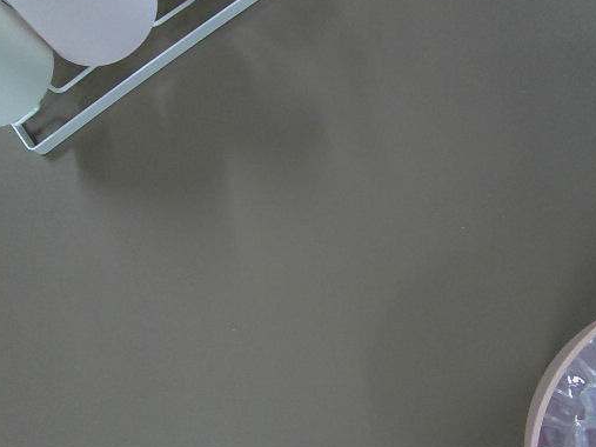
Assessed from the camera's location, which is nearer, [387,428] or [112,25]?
[112,25]

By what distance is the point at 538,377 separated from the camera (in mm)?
371

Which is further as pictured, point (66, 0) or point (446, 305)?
point (446, 305)

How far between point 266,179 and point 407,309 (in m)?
0.143

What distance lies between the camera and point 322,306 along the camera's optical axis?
1.304 ft

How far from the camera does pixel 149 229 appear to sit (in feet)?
1.385

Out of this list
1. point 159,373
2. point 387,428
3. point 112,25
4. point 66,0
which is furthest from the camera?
point 159,373

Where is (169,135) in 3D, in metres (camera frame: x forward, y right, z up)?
(0.431, -0.098, 0.067)

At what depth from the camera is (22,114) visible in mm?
355

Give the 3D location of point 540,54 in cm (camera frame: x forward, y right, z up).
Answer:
(40.2, 17.9, 12.5)

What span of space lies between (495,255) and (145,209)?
0.263m

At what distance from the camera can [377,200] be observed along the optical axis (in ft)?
1.321

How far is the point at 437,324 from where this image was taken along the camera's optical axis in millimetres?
385

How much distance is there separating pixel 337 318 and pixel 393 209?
0.292 feet

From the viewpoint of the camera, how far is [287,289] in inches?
15.85

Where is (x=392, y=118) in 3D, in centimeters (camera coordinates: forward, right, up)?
(40.9, 7.0, 7.9)

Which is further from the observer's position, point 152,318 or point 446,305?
point 152,318

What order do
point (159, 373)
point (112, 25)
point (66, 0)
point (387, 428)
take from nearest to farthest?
point (66, 0) < point (112, 25) < point (387, 428) < point (159, 373)

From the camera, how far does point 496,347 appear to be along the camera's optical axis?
378 millimetres

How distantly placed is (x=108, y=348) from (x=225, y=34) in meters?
0.256

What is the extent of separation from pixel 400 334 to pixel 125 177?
240 mm

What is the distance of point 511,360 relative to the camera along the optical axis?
37.5 centimetres

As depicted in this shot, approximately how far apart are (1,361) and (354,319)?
27.0cm
